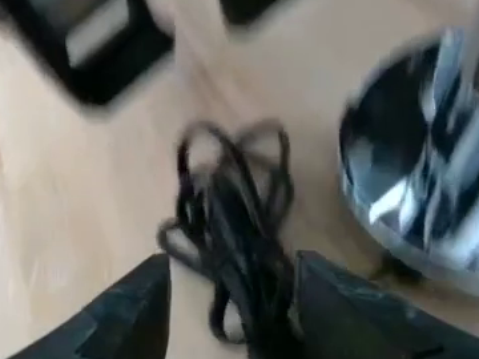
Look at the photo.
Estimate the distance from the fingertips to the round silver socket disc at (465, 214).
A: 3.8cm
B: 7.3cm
B
